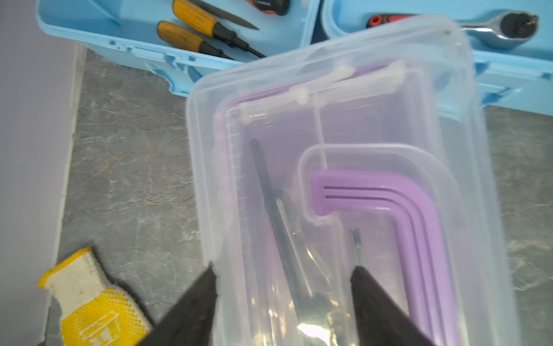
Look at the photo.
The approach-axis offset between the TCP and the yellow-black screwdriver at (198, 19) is 0.221 metres.
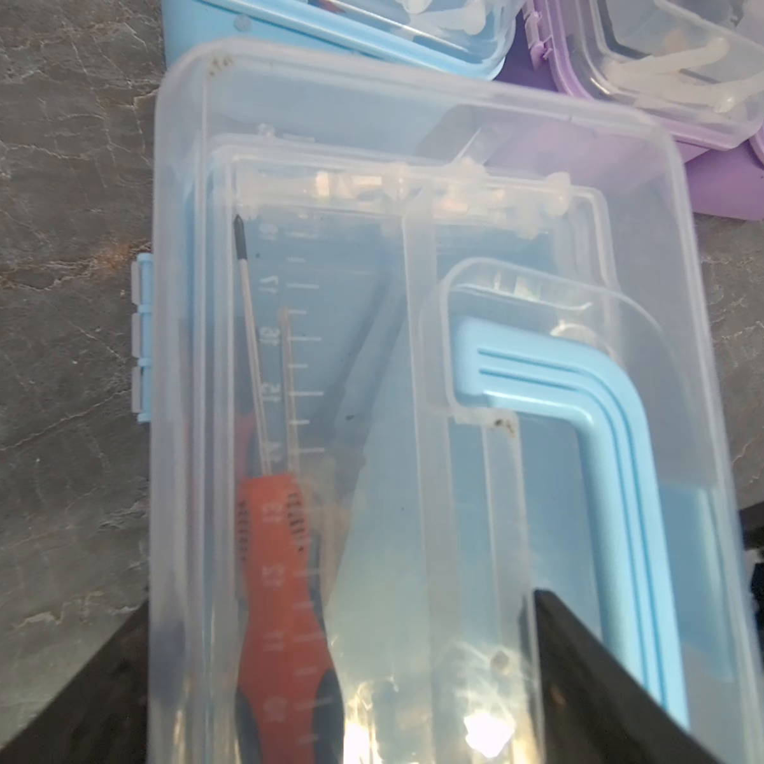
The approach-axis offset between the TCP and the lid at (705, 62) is 0.199 metres.
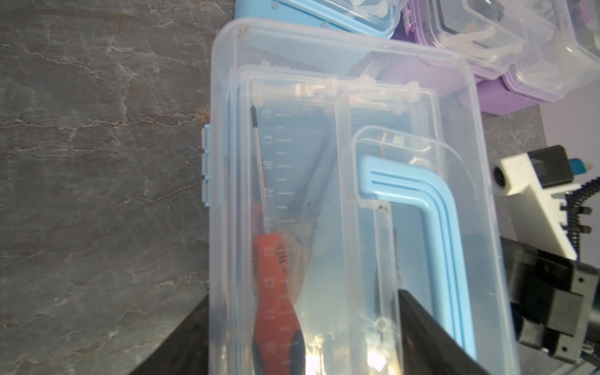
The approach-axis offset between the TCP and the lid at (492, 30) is 0.210 metres.
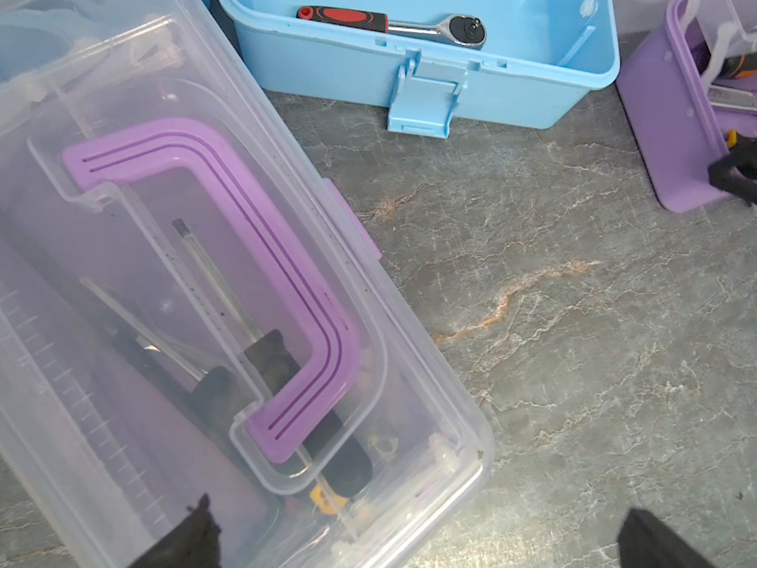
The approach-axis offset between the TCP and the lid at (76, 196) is 0.090 metres.
